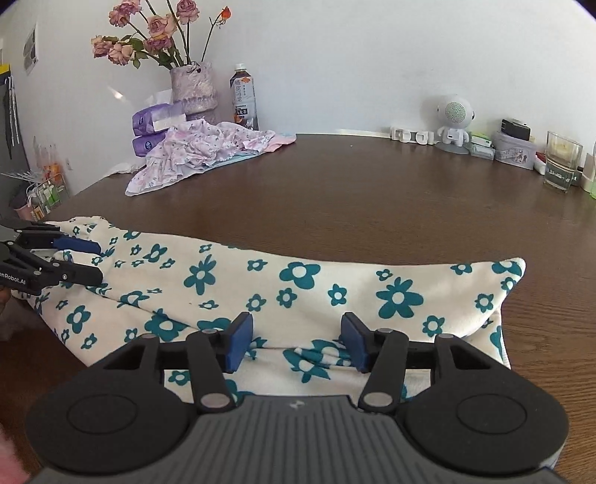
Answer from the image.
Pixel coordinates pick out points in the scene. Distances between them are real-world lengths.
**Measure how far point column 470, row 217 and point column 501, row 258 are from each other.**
8.3 cm.

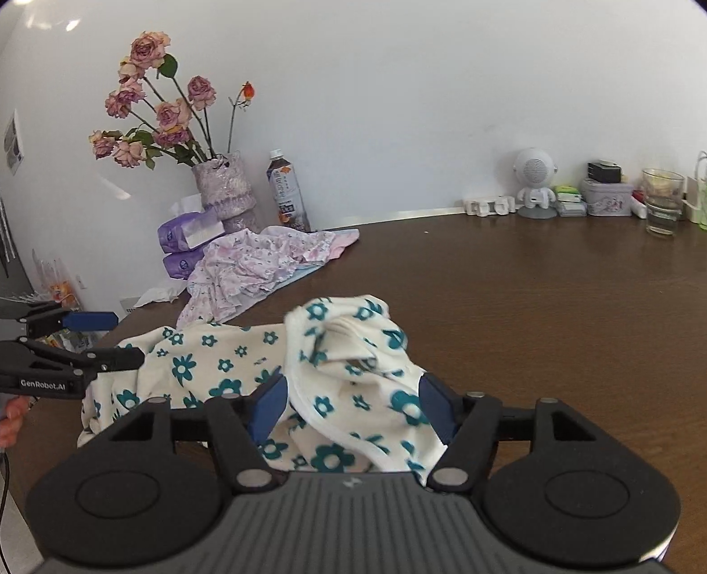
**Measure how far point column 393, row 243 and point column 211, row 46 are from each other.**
68.7 cm.

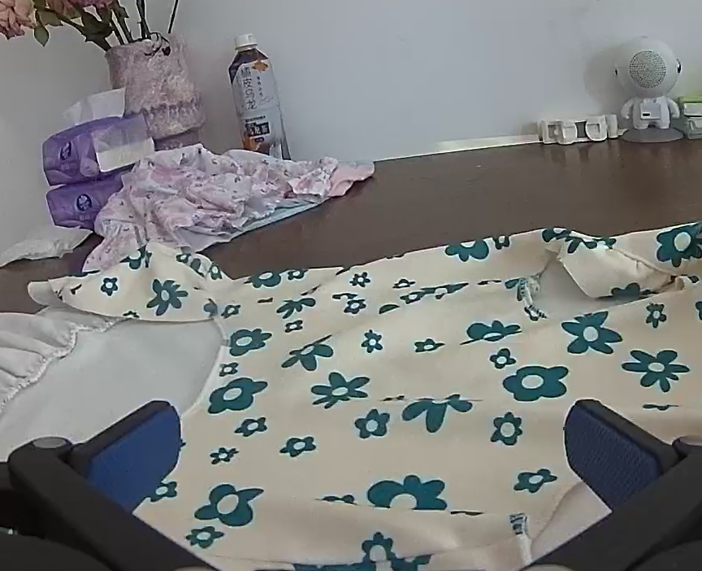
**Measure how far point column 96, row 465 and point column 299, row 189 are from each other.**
57.5 cm.

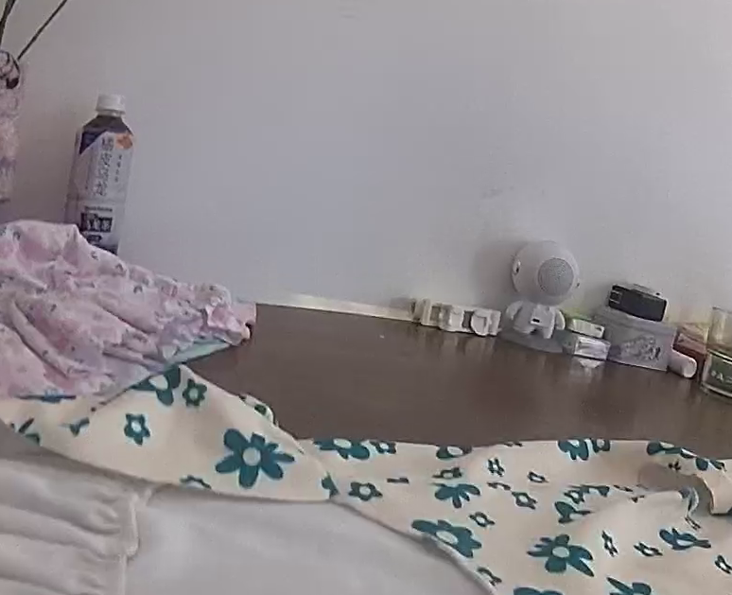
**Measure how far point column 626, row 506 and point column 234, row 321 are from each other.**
36.4 cm.

